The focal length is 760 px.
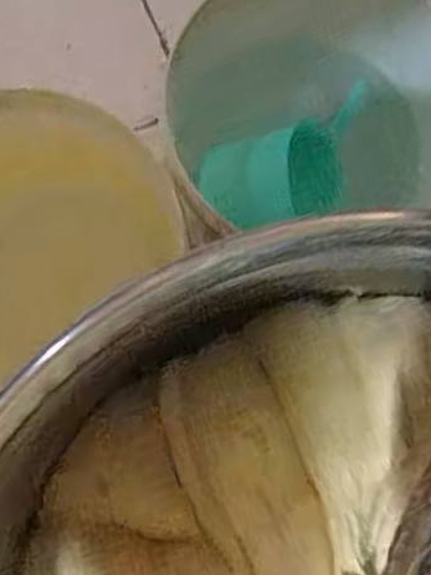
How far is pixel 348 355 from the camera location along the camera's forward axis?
51.1 cm

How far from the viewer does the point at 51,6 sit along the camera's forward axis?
1075mm

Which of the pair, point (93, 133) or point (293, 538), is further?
point (93, 133)

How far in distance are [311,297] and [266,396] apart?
101mm

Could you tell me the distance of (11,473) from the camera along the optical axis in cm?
55.2

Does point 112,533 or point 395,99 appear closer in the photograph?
point 112,533

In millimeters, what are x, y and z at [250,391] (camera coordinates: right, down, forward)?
(24, 70, 521)

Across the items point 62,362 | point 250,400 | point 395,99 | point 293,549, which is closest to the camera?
point 62,362

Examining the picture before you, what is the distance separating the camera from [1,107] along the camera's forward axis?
73.1 centimetres

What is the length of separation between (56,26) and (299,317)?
70.2 centimetres

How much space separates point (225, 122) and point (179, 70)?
0.10 meters

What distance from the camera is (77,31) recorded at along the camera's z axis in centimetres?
106.0

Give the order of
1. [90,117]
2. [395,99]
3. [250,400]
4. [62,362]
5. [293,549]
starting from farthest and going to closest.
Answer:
[395,99] > [90,117] > [250,400] > [293,549] > [62,362]

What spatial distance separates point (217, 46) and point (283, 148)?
5.17 inches

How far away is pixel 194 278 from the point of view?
0.37 m

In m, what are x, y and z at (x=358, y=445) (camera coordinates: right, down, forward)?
(0.087, 0.096, 0.474)

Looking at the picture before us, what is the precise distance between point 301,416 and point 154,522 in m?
0.12

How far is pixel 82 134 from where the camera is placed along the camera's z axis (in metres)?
0.79

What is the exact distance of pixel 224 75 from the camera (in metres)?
0.82

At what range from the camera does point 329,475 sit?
0.47 m

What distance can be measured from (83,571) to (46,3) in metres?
0.83

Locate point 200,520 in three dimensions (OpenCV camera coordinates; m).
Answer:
(-0.009, 0.147, 0.496)

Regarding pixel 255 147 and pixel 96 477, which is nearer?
pixel 96 477
